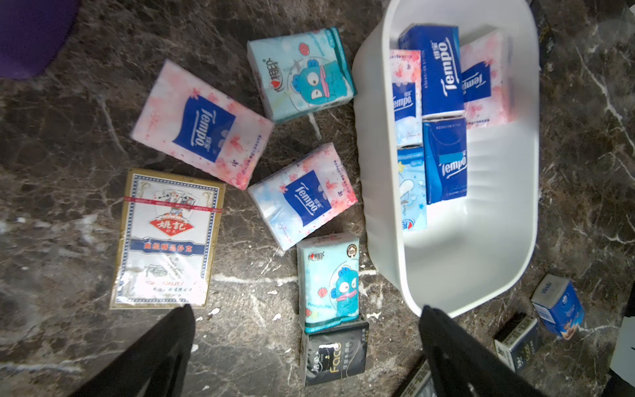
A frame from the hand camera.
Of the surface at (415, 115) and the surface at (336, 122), the surface at (336, 122) is lower.
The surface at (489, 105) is 49 mm above the table.
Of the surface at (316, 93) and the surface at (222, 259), the surface at (222, 259) is lower.
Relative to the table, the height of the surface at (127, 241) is 19 mm.
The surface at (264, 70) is 28 mm above the table.
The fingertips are 107 mm off the table.
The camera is 192 mm above the table.
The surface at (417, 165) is 34 mm above the table.
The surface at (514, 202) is 55 mm above the table.
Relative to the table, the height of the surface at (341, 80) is 29 mm.
